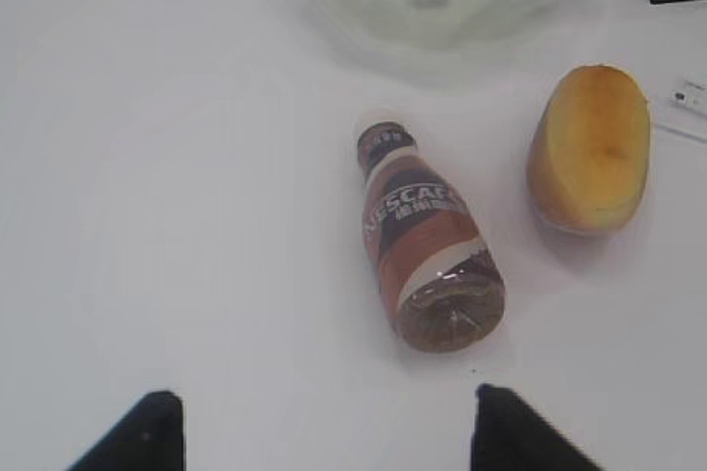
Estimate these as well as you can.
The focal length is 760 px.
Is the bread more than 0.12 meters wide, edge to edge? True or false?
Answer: False.
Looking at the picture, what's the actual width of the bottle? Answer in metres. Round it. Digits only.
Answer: 0.06
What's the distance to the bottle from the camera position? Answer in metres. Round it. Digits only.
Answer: 0.37
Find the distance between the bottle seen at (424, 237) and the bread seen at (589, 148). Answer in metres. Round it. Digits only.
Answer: 0.10
